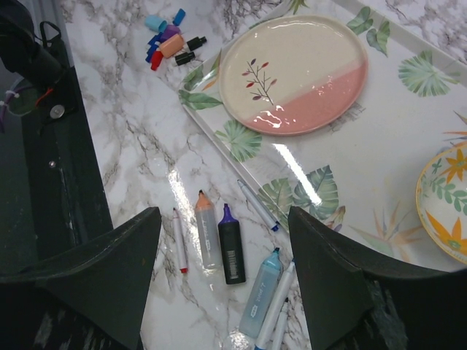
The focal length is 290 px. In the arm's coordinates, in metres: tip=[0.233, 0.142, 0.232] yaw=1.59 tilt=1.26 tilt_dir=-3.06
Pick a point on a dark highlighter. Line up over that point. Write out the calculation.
Dark highlighter: pixel (229, 226)
Going straight down, the gripper lands at: (266, 256)
Error right in the image ≈ -0.042 m
Error up in the image ≈ 0.038 m
Image right, in the arm's axes = (cos(yaw), sin(yaw)) = (cos(1.59), sin(1.59)) = (-0.019, 1.000)
Image up, in the arm's axes = (-sin(yaw), cos(yaw)) = (-1.000, -0.019)
Move = error right × image right + error up × image up = -0.042 × (-0.019, 1.000) + 0.038 × (-1.000, -0.019) = (-0.037, -0.043) m
New position = tip + move = (0.233, 0.142) + (-0.037, -0.043) = (0.196, 0.099) m
Distance to move = √((-0.037)² + (-0.043)²) = 0.057 m
Lined up before moving (within 0.02 m)? 0.057 ≥ 0.02, so no
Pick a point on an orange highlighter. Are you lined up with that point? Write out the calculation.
Orange highlighter: pixel (211, 255)
Going straight down, the gripper lands at: (266, 256)
Error right in the image ≈ -0.066 m
Error up in the image ≈ 0.003 m
Image right, in the arm's axes = (cos(yaw), sin(yaw)) = (cos(1.59), sin(1.59)) = (-0.019, 1.000)
Image up, in the arm's axes = (-sin(yaw), cos(yaw)) = (-1.000, -0.019)
Move = error right × image right + error up × image up = -0.066 × (-0.019, 1.000) + 0.003 × (-1.000, -0.019) = (-0.002, -0.066) m
New position = tip + move = (0.233, 0.142) + (-0.002, -0.066) = (0.231, 0.076) m
Distance to move = √((-0.002)² + (-0.066)²) = 0.066 m
Lined up (within 0.02 m)? 0.066 ≥ 0.02, so no
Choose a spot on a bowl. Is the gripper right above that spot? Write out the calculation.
Bowl: pixel (441, 185)
Going straight down, the gripper lands at: (266, 256)
Error right in the image ≈ 0.200 m
Error up in the image ≈ 0.066 m
Image right, in the arm's axes = (cos(yaw), sin(yaw)) = (cos(1.59), sin(1.59)) = (-0.019, 1.000)
Image up, in the arm's axes = (-sin(yaw), cos(yaw)) = (-1.000, -0.019)
Move = error right × image right + error up × image up = 0.200 × (-0.019, 1.000) + 0.066 × (-1.000, -0.019) = (-0.070, 0.199) m
New position = tip + move = (0.233, 0.142) + (-0.070, 0.199) = (0.163, 0.341) m
Distance to move = √((-0.070)² + 0.199²) = 0.211 m
Lined up (within 0.02 m)? 0.211 ≥ 0.02, so no
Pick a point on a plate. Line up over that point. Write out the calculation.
Plate: pixel (292, 74)
Going straight down, the gripper lands at: (266, 256)
Error right in the image ≈ 0.054 m
Error up in the image ≈ 0.250 m
Image right, in the arm's axes = (cos(yaw), sin(yaw)) = (cos(1.59), sin(1.59)) = (-0.019, 1.000)
Image up, in the arm's axes = (-sin(yaw), cos(yaw)) = (-1.000, -0.019)
Move = error right × image right + error up × image up = 0.054 × (-0.019, 1.000) + 0.250 × (-1.000, -0.019) = (-0.251, 0.049) m
New position = tip + move = (0.233, 0.142) + (-0.251, 0.049) = (-0.018, 0.191) m
Distance to move = √((-0.251)² + 0.049²) = 0.256 m
Lined up before moving (within 0.02 m)? 0.256 ≥ 0.02, so no
